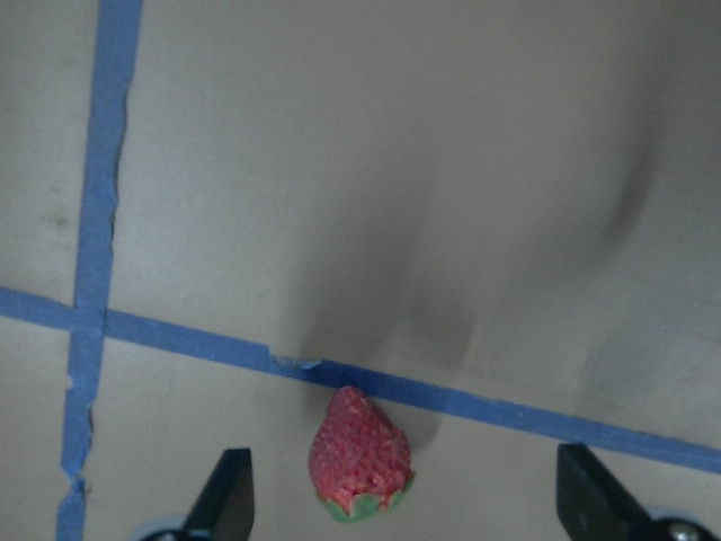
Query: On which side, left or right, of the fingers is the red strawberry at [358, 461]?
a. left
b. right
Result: a. left
